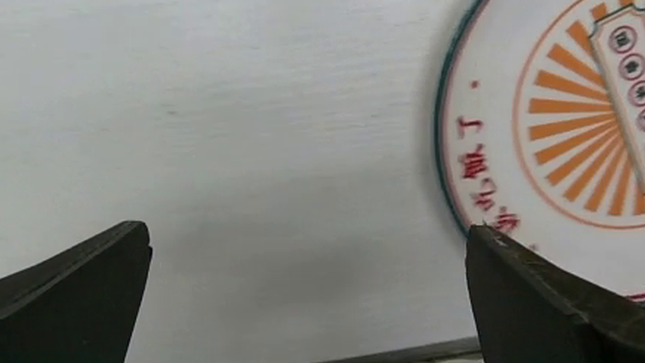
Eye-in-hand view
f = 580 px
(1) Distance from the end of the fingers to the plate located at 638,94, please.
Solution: 179 millimeters.
